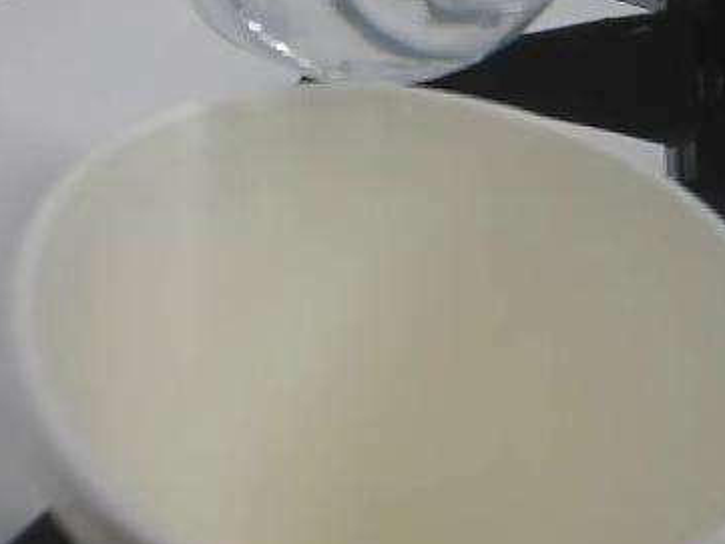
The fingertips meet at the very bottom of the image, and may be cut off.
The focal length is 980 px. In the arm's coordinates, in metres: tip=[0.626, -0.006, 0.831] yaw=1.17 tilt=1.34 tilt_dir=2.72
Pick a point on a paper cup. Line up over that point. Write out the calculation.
Paper cup: at (408, 436)
Spot straight below the gripper: below the picture
Offset right in the picture ≈ 0.006 m
Offset up in the picture ≈ 0.021 m
Picture right, in the arm's axes = (cos(yaw), sin(yaw)) = (cos(1.17), sin(1.17)) = (0.390, 0.921)
Picture up, in the arm's axes = (-sin(yaw), cos(yaw)) = (-0.921, 0.390)
Move = offset right × picture right + offset up × picture up = 0.006 × (0.390, 0.921) + 0.021 × (-0.921, 0.390) = (-0.017, 0.014) m
Goal = tip + move = (0.626, -0.006) + (-0.017, 0.014) = (0.609, 0.008) m
Distance to move = √((-0.017)² + 0.014²) = 0.022 m
Already lined up (within 0.02 m)? 0.022 ≥ 0.02, so no
